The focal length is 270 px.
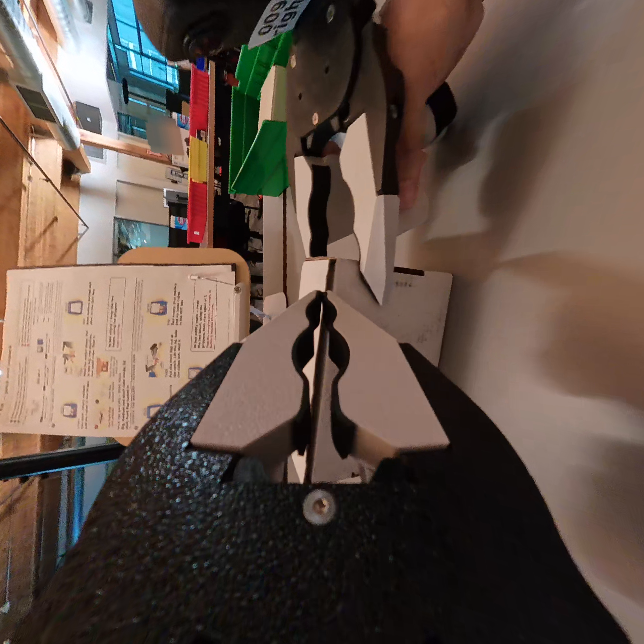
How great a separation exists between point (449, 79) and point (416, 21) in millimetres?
104

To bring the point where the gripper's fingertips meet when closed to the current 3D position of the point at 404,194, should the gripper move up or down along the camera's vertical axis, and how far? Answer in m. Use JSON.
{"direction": "up", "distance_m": 0.061}

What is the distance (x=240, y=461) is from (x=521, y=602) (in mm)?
53

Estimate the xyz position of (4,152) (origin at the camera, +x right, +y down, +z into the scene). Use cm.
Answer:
(-467.3, -250.4, 398.2)

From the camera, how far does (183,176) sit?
195.82 inches

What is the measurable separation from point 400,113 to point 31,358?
2.232ft

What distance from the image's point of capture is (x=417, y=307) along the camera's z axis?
7.61 inches

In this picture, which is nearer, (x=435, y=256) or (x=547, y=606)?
(x=547, y=606)

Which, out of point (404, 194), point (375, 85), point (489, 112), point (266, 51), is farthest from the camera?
point (266, 51)

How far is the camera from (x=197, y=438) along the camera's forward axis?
6.6cm

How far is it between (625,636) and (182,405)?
9.3cm

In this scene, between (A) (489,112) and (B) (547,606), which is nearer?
(B) (547,606)

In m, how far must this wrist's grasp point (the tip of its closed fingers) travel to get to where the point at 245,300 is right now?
0.339

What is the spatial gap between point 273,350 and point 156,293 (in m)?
0.465

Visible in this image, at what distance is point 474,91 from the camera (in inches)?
7.72

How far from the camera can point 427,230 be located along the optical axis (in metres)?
0.232

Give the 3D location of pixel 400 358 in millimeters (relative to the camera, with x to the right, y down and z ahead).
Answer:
(26, 12, 91)

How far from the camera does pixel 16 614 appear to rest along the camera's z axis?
4437 mm

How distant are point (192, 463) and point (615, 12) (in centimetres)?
26.1

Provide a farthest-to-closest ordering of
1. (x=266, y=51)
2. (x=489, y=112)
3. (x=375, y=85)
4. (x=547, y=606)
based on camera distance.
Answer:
1. (x=266, y=51)
2. (x=489, y=112)
3. (x=375, y=85)
4. (x=547, y=606)

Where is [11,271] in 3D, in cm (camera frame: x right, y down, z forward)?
(-57.8, -9.5, 50.3)

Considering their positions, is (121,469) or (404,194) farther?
(404,194)

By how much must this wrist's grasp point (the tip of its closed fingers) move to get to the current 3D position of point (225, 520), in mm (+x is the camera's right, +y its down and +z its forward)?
(-17, 50, -105)

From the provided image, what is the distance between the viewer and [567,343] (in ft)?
0.478

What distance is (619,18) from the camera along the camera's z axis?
0.131 metres

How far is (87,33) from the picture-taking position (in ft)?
16.394

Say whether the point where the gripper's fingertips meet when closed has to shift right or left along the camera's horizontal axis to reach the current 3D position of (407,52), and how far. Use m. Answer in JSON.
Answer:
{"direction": "right", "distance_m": 0.044}
